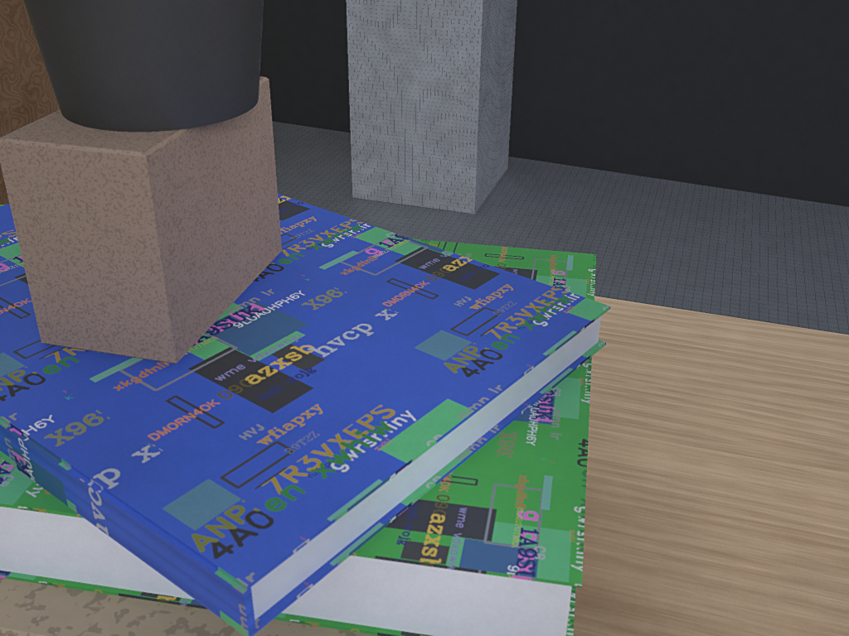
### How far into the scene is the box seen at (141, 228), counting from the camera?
Around 226 millimetres.

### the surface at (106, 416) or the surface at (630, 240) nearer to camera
That's the surface at (106, 416).

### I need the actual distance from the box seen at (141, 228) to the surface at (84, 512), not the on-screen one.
Roughly 70 millimetres.

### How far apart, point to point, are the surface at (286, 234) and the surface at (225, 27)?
Roughly 104 millimetres.

